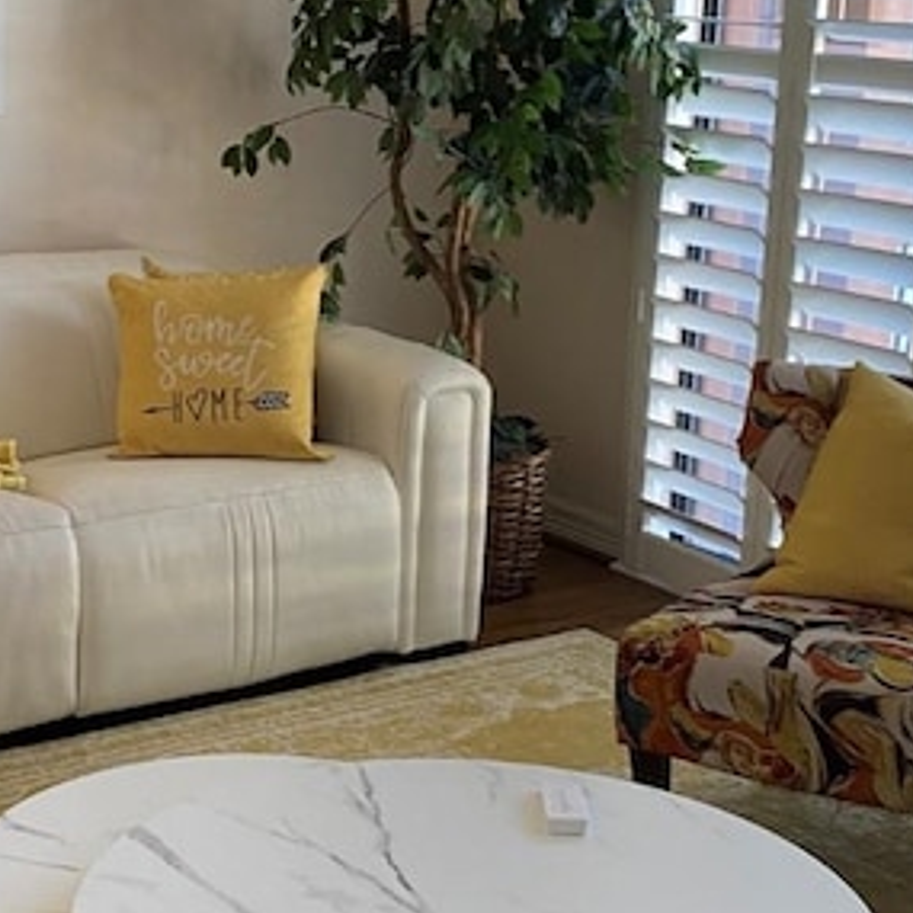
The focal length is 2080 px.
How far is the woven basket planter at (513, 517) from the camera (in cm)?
460.5
